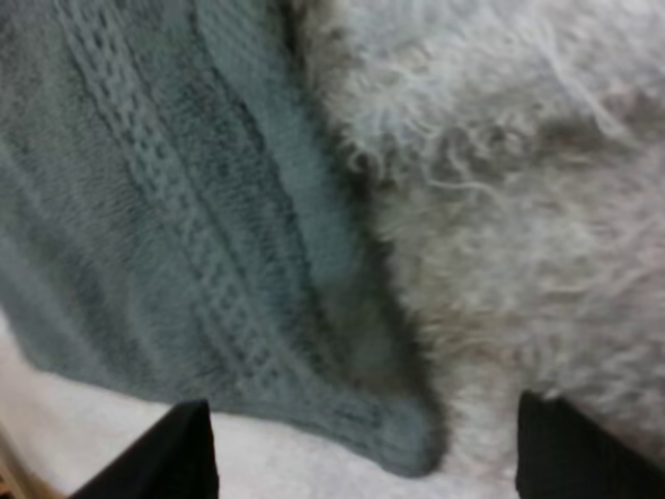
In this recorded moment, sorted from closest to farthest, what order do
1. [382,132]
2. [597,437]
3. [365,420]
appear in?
[597,437]
[382,132]
[365,420]

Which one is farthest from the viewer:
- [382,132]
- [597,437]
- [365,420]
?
[365,420]

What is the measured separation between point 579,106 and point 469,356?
0.175 ft

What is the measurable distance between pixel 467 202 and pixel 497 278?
0.014 metres

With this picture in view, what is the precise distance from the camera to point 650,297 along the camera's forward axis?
9.1 centimetres

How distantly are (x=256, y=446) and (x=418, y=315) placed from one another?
0.357 ft

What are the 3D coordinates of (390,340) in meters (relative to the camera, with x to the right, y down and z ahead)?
(0.010, 0.017, 0.129)

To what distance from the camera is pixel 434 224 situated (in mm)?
109

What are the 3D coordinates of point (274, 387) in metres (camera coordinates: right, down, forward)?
(-0.016, 0.031, 0.155)

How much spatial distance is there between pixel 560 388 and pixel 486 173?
0.040 meters

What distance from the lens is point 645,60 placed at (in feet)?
0.253

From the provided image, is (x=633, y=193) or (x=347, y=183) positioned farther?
(x=347, y=183)

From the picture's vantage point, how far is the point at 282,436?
7.60 inches

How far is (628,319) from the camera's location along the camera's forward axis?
0.096m

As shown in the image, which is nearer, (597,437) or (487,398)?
(597,437)

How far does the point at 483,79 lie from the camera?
9.1 cm

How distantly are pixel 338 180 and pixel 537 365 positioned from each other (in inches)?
1.89

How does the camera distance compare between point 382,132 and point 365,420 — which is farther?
point 365,420

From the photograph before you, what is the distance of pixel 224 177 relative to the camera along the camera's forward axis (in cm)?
12.0

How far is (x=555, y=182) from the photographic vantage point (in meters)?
0.091

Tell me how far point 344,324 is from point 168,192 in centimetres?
5.0

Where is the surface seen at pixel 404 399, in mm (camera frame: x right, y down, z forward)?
(14, 30, 135)

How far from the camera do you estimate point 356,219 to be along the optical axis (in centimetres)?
11.9
